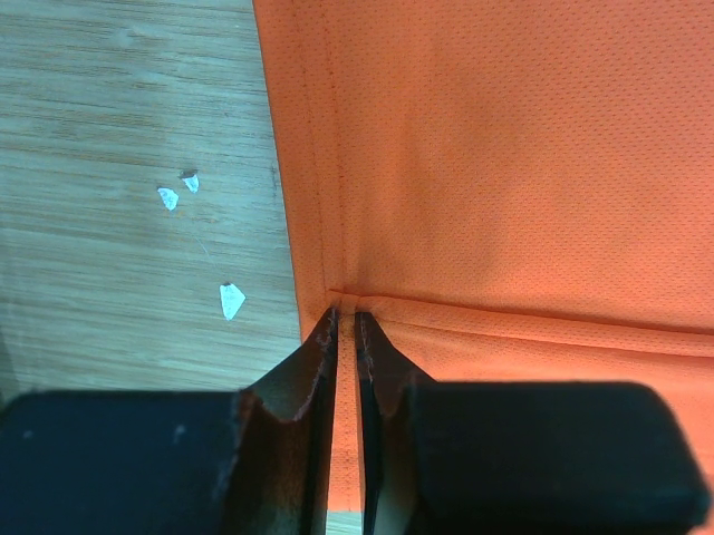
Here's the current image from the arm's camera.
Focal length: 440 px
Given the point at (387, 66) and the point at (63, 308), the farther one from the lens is the point at (63, 308).
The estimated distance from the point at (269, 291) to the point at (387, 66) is 0.083 metres.
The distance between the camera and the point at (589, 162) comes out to 0.119 metres.
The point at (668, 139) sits 0.114 metres from the camera.
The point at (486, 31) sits 0.106 metres from the camera.
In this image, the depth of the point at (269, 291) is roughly 0.154 metres.
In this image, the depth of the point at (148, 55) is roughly 0.118 metres.
